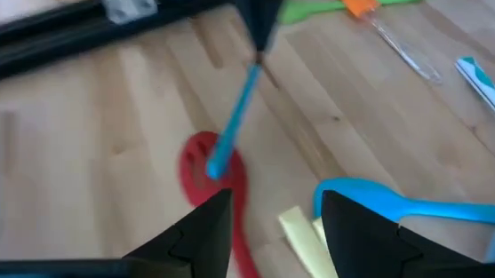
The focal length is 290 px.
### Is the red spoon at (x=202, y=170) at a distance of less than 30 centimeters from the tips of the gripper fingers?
Yes.

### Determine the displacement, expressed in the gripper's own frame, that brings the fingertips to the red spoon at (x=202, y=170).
5.1 centimeters left, 3.9 centimeters down and 11.8 centimeters forward.

